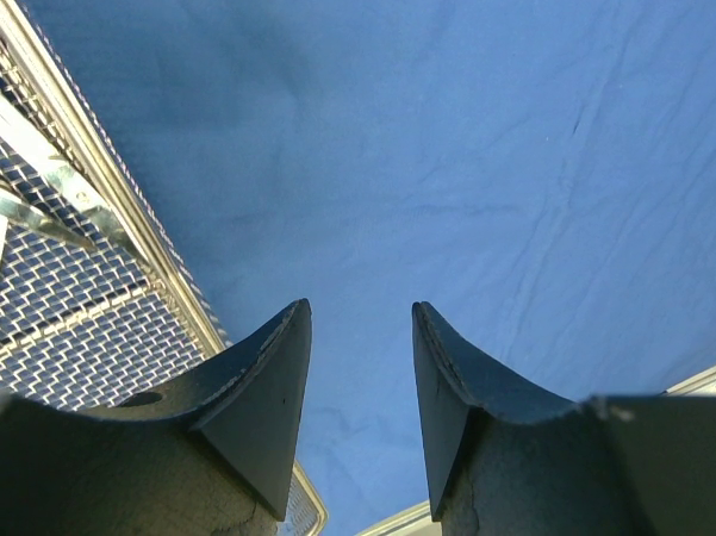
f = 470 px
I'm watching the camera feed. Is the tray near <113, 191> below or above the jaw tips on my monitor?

In the photo, the tray near <113, 191> is above the jaw tips.

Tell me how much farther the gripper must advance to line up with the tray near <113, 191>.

0.014 m ahead.

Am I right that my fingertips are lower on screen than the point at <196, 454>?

No.

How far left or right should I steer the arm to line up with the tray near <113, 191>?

Roughly 0.069 m to the left for the tray near <113, 191>.

